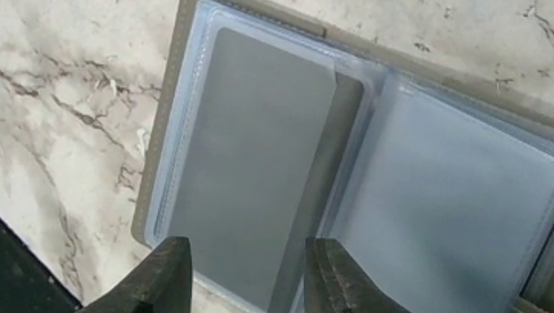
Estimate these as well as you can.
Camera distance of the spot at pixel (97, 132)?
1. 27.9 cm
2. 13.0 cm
1.
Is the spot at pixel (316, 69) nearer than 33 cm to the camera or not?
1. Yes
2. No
1.
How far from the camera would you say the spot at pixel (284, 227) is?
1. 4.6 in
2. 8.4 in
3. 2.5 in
2.
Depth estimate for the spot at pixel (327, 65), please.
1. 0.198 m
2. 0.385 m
1.
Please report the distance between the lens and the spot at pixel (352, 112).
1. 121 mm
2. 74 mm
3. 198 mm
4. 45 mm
3.
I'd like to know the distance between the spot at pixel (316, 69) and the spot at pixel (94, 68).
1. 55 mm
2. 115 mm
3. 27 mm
2.
